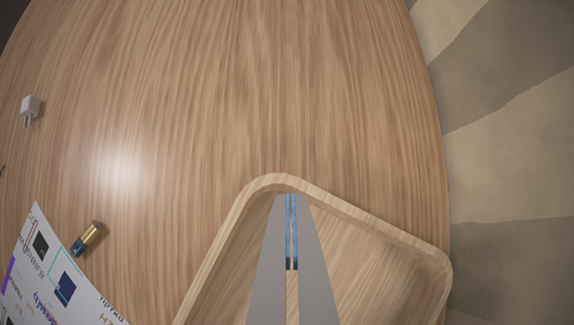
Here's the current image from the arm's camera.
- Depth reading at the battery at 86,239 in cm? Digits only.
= 18.5
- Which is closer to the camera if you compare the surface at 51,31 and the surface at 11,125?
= surface at 11,125
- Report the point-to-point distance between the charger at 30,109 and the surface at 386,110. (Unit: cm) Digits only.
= 44.8
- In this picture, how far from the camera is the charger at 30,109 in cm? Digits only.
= 20.0
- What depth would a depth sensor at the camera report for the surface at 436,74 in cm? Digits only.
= 26.2
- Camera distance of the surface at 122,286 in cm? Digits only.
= 19.1
